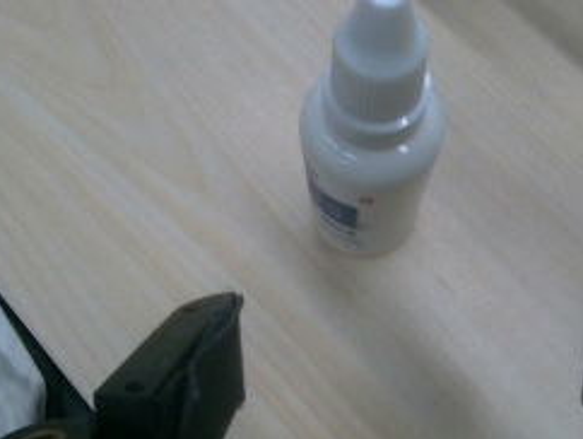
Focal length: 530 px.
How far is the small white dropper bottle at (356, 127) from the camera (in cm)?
10.7
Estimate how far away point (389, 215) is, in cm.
12.4
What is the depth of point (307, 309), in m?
0.149
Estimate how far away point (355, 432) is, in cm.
14.2
